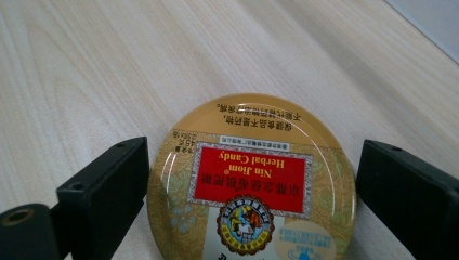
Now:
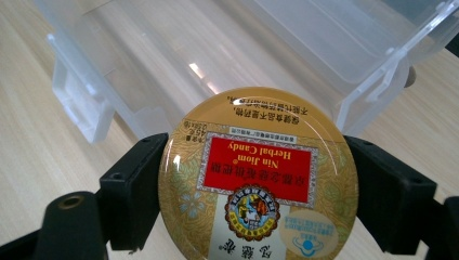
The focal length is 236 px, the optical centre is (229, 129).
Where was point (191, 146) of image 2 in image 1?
moved
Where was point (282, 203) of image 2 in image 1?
moved
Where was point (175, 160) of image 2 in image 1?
moved
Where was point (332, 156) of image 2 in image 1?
moved
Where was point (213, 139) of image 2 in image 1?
moved
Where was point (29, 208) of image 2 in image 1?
[138, 56]
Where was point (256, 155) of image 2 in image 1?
moved
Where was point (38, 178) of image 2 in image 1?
[149, 12]
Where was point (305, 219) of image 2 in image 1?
moved
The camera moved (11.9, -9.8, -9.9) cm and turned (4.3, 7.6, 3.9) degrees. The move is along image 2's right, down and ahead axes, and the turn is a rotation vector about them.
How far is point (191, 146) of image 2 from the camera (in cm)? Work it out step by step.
Same point in image 1: it moved, so can't triangulate
Estimated depth: about 7.8 cm
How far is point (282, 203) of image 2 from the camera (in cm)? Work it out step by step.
Same point in image 1: it moved, so can't triangulate
Estimated depth: about 7.3 cm
